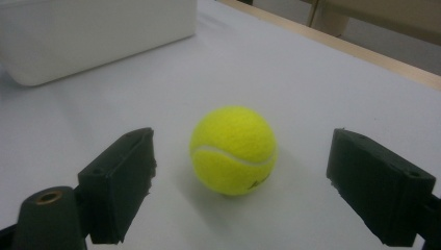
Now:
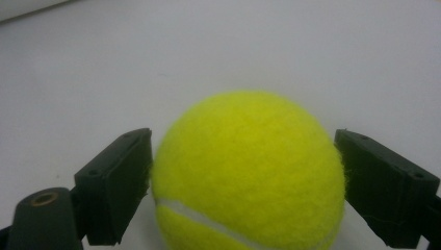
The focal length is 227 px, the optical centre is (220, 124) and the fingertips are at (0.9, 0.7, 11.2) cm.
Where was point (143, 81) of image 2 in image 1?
[171, 105]
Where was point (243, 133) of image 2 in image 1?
[231, 118]
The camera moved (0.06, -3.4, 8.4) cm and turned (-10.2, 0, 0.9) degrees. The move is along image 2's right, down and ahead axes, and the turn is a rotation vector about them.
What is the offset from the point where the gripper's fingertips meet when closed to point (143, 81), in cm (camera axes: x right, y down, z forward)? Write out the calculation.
Match in image 1: (171, 105)
Lens distortion: small
With the camera's turn undone = (171, 105) rotated by (10.2, 0, -0.9) degrees = (169, 64)
Shift in x = 169 − 143 = 26 px
Pixels from centre = 169 − 220 = -51 px
Depth = (focal length × move right − pixels from centre × move ahead) / shift = (227 × 0.06 − (-51) × 8.4) / 26 = (13.62 − (-428.4)) / 26 = 442.02 / 26 = 17.0 cm
Right of the camera = (x − centre x) × depth / focal length = (143 − 220) × 17.0 / 227 = -5.8 cm
Down from the camera = (y − centre y) × depth / focal length = (81 − 124) × 17.0 / 227 = -3.2 cm
From the fingertips = (right, down, depth) − fingertips = (-5.8, -3.2, 17.0) − (0.9, 0.7, 11.2) = (-6.7, -3.9, 5.8) cm
Is that point where the fingertips would close? no
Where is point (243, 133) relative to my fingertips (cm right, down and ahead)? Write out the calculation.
Match in image 1: (231, 118)
Lens distortion: small
With the camera's turn undone = (231, 118) rotated by (10.2, 0, -0.9) degrees = (231, 77)
Shift in y = 77 − 133 = -56 px
Pixels from centre = 77 − 124 = -47 px
Depth = (focal length × move down − pixels from centre × move ahead) / shift = (227 × (-3.4) − (-47) × 8.4) / (-56) = (-771.8 − (-394.8)) / (-56) = -377 / (-56) = 6.7 cm
Right of the camera = (x − centre x) × depth / focal length = (243 − 220) × 6.7 / 227 = 0.7 cm
Down from the camera = (y − centre y) × depth / focal length = (133 − 124) × 6.7 / 227 = 0.3 cm
From the fingertips = (right, down, depth) − fingertips = (0.7, 0.3, 6.7) − (0.9, 0.7, 11.2) = (-0.2, -0.4, -4.5) cm
Is that point where the fingertips would close? maybe
